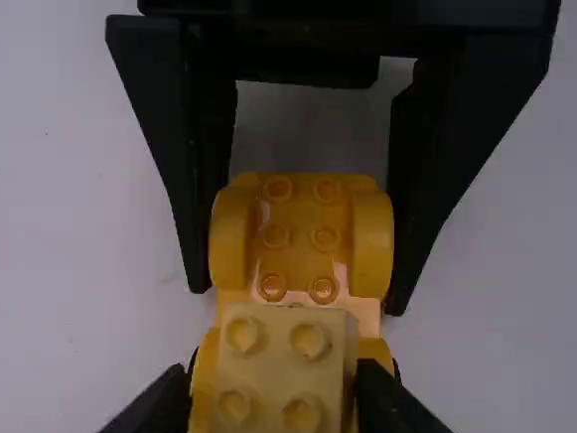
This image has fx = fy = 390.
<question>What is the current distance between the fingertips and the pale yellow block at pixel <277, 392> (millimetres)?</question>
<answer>13 millimetres</answer>
